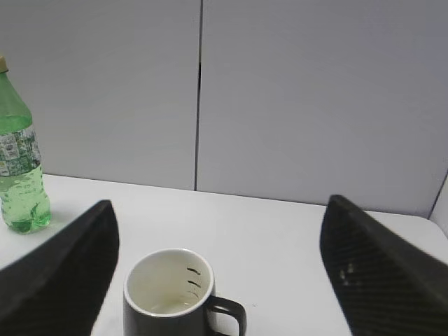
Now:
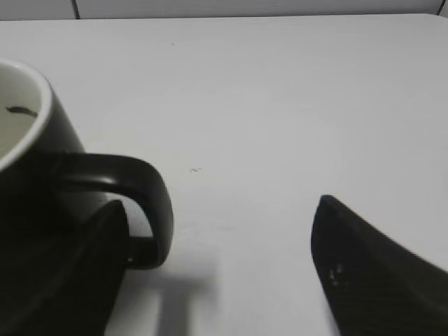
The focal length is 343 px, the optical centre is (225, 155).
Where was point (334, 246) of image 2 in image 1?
on the gripper
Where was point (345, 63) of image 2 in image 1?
hidden
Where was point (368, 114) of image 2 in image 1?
hidden
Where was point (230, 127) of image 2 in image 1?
[276, 281]
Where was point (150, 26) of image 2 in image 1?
[237, 202]
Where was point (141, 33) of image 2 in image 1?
[231, 206]
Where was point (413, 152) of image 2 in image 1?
hidden
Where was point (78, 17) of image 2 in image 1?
[195, 189]
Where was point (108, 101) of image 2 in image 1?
[211, 253]
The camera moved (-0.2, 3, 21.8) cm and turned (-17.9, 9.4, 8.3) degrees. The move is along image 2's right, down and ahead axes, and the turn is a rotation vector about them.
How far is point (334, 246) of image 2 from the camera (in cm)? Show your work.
Match in image 1: it moves with the camera, so can't triangulate
Depth ≈ 10.3 cm
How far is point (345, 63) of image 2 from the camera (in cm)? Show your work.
Match in image 1: hidden, so can't triangulate
Depth ≈ 29.4 cm
